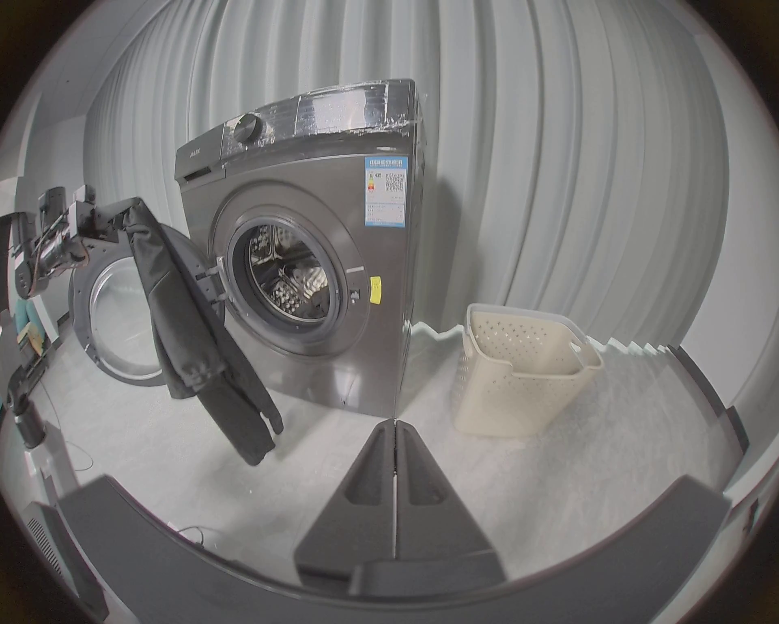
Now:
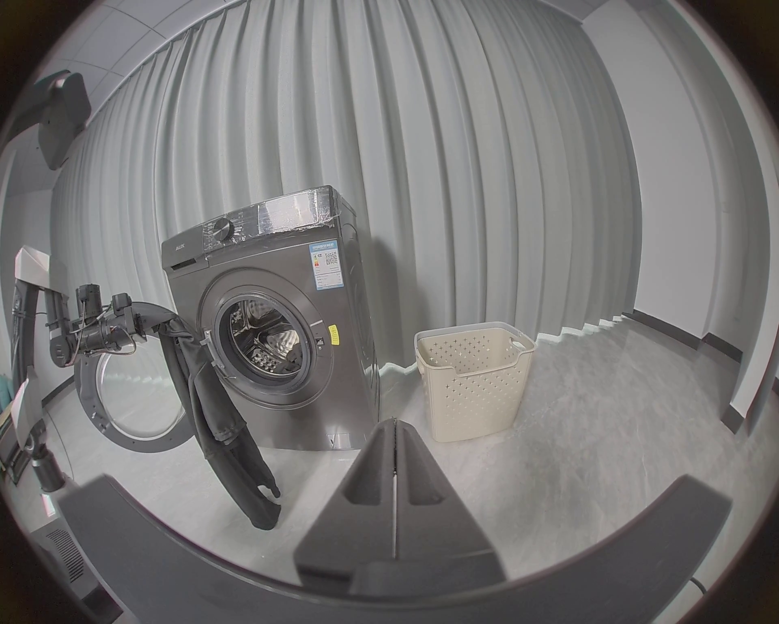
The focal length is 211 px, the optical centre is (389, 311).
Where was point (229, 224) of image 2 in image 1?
[256, 121]
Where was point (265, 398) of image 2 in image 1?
[279, 343]
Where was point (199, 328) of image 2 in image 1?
[210, 253]
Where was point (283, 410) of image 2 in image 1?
[297, 360]
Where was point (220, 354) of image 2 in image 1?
[232, 285]
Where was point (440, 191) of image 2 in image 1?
[532, 141]
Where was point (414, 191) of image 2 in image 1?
[500, 132]
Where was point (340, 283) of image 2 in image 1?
[399, 221]
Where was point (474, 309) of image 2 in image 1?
[532, 291]
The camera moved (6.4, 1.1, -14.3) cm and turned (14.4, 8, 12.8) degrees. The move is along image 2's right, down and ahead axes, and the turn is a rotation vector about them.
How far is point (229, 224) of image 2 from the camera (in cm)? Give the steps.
Match in image 1: (256, 121)
Lens distortion: too large to triangulate
Depth by eye ≈ 42.4 cm
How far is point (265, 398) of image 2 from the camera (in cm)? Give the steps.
Match in image 1: (279, 343)
Lens distortion: too large to triangulate
Depth by eye ≈ 61.7 cm
